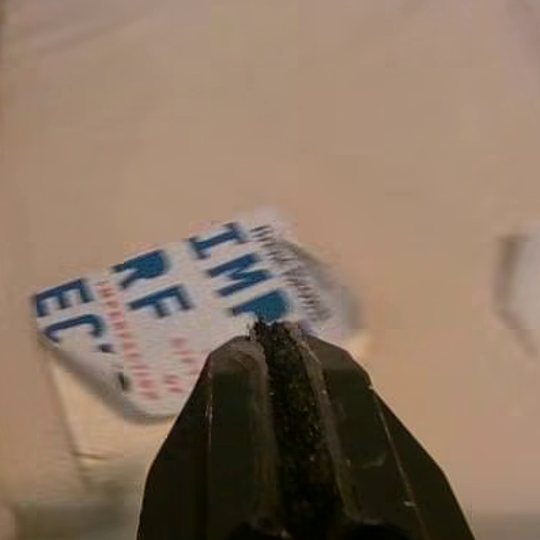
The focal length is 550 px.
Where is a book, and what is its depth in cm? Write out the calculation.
Pixel: (184, 308)
Edges: (65, 368), (327, 272)
Apparent size = sqrt((327 - 65)^2 + (368 - 272)^2) = 279 px
Actual size: about 17.8 cm
Distance from the camera = focal length * actual size / apparent size = 550 * 17.8 / 279 = 35.1 cm
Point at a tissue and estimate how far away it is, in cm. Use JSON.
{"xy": [537, 261], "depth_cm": 37.5}
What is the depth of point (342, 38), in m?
0.521
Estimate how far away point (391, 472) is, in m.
0.065
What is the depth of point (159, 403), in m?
0.322
